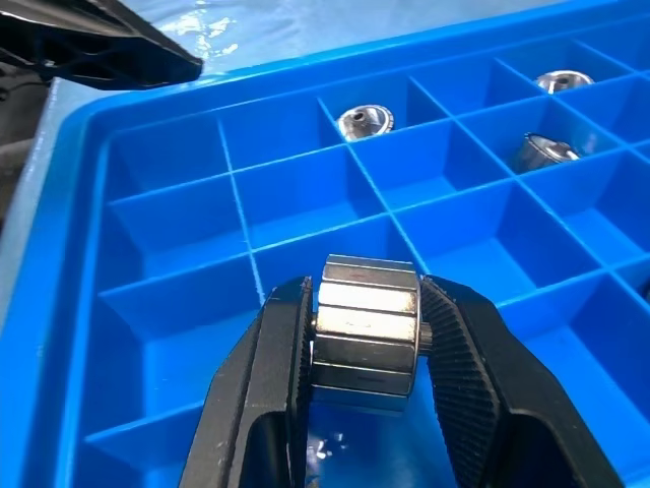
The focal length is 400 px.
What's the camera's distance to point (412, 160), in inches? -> ~7.9 in
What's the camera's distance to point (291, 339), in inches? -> ~2.8 in
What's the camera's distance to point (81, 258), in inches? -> ~5.3 in
